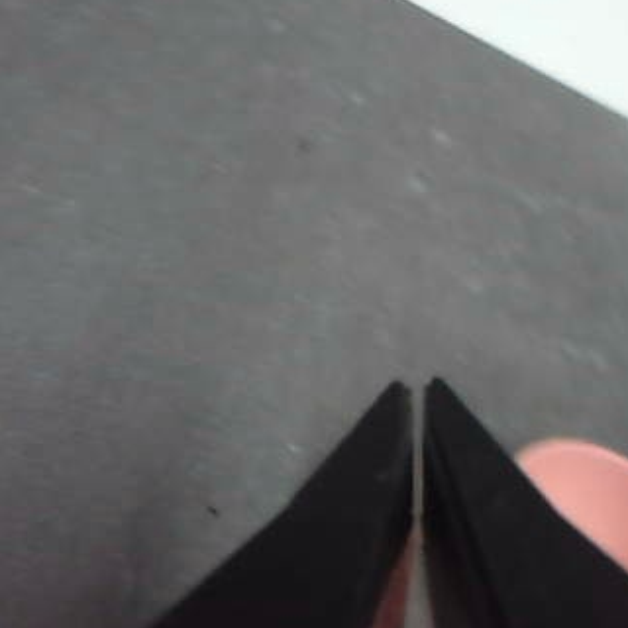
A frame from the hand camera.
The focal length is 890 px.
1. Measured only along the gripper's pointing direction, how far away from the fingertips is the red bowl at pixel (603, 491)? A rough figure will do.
0.20 m.
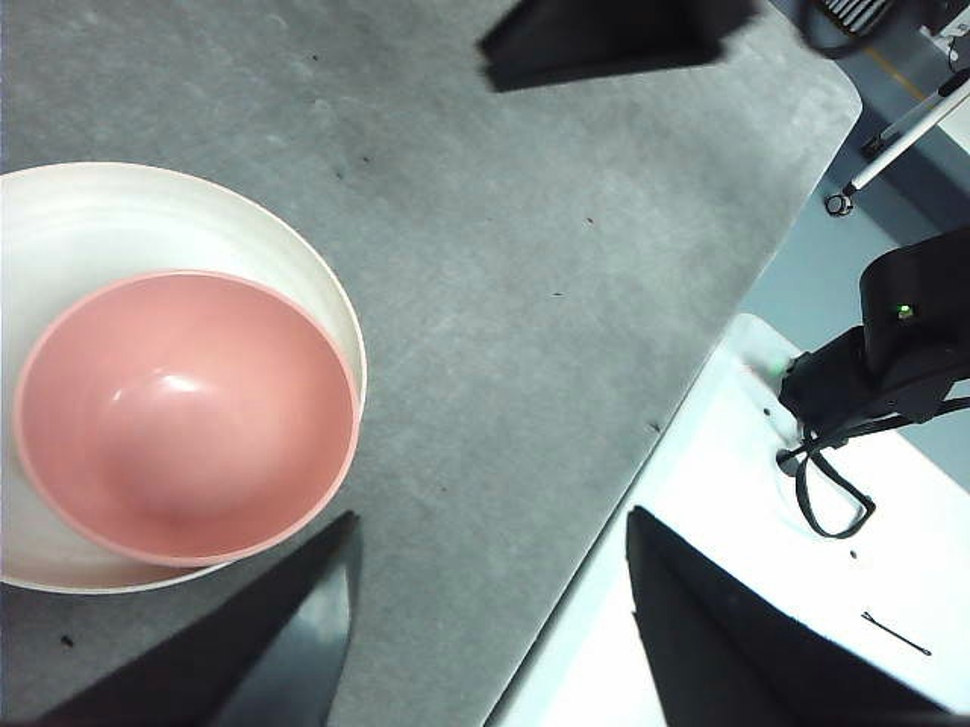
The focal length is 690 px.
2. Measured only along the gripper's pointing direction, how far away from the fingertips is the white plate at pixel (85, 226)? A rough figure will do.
0.18 m.
